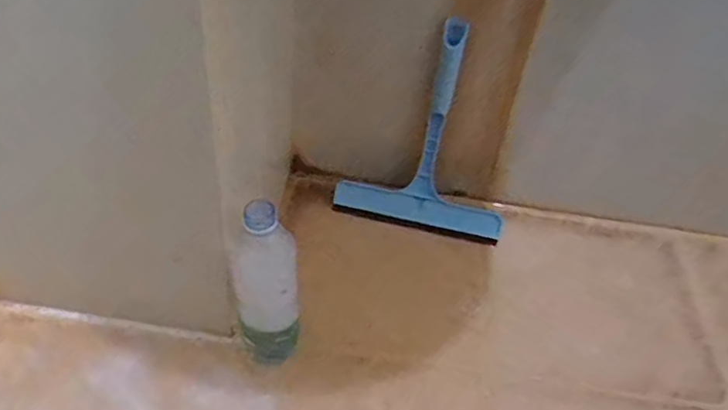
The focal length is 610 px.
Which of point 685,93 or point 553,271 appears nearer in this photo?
point 685,93

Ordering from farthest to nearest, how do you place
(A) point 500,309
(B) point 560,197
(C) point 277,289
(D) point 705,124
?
(B) point 560,197
(A) point 500,309
(D) point 705,124
(C) point 277,289

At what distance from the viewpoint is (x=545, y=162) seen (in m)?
0.85

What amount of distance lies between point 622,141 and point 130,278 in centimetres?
60.7

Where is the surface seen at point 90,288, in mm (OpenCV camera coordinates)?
(-312, 95, 698)

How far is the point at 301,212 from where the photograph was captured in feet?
2.85

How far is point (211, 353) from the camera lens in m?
0.72

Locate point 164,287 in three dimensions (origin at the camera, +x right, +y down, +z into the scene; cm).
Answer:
(-22.0, 9.1, 67.6)

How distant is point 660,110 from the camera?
0.68 m

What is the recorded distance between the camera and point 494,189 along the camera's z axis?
3.100 ft

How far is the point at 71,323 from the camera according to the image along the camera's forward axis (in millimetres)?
725

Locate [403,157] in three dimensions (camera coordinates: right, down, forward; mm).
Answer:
(59, -72, 934)

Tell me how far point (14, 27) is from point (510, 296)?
25.58 inches

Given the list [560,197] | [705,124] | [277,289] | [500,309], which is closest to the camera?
[277,289]

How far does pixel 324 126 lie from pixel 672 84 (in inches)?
19.61

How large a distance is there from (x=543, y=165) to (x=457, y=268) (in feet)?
0.62

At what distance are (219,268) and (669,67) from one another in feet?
1.61

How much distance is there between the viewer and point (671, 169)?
0.81 metres

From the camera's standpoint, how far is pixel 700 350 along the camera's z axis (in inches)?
32.21

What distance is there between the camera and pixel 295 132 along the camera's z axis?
38.67 inches

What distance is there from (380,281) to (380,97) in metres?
0.26

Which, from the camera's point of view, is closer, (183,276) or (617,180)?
(183,276)
